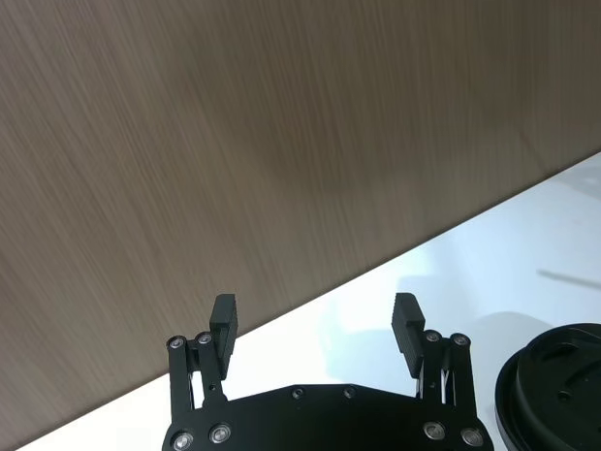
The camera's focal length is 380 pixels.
<question>camera to the surface at [109, 204] longer than camera to the surface at [419, 245]? (Y/N)</question>
<answer>N</answer>
<question>camera to the surface at [12, 292] longer than camera to the surface at [397, 43]? (Y/N)</question>
<answer>N</answer>
<question>camera to the surface at [317, 433] longer than camera to the surface at [238, 352]? (Y/N)</question>
<answer>N</answer>
<question>Measure the surface at [397, 43] to the surface at [110, 61], straight line. Measure in inches. Leave out the unit.</question>
<answer>10.9</answer>
